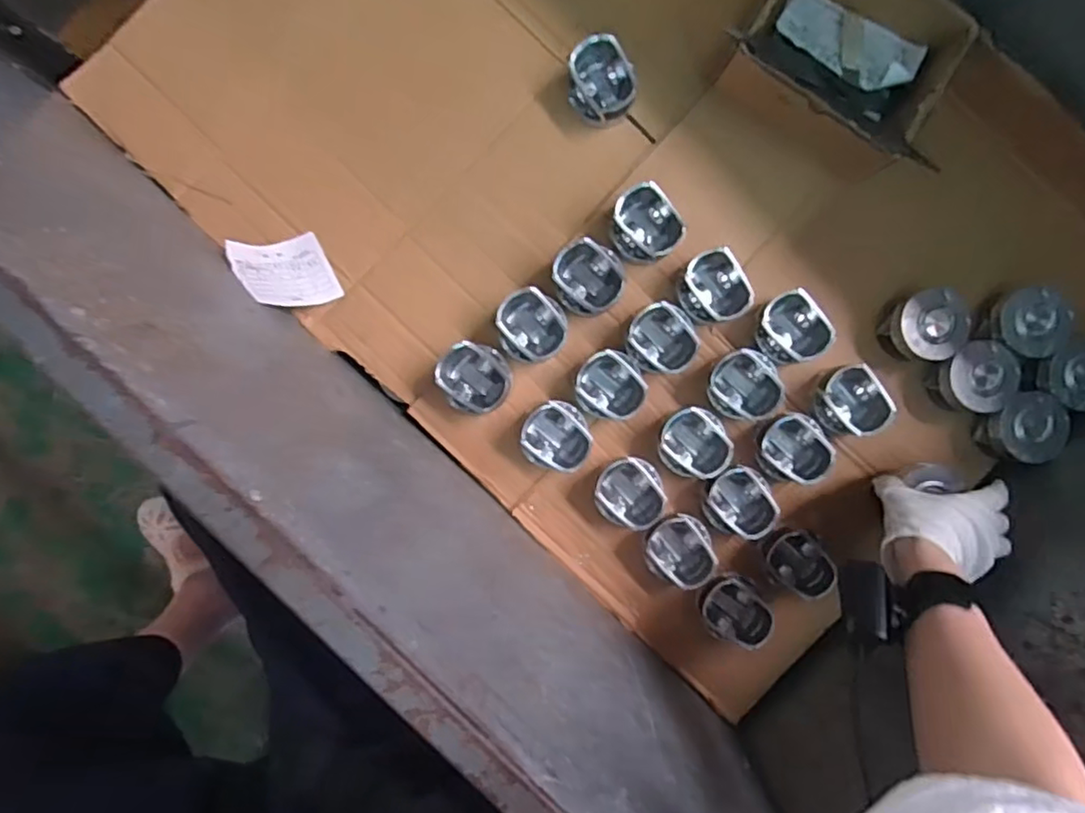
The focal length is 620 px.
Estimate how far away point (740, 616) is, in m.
0.661
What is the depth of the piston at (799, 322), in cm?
66.4
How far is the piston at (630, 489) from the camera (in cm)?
67.9
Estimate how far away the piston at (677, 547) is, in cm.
67.7
